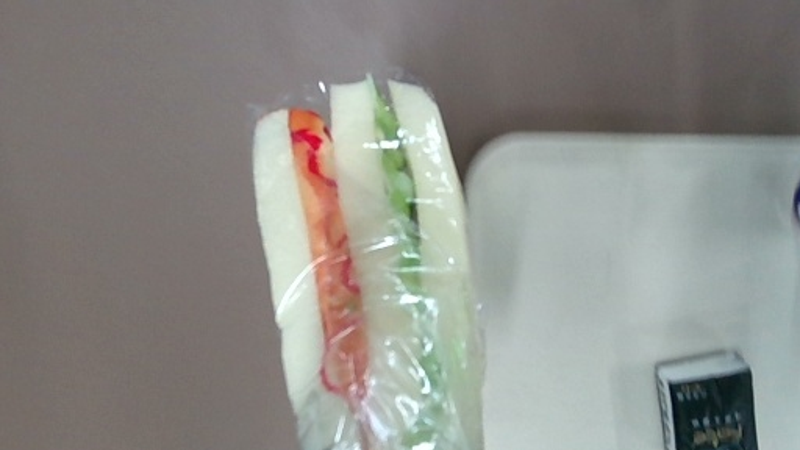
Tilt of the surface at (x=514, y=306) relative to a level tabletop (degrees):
1°
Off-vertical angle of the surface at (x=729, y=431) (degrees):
87°
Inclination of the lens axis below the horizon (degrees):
75°
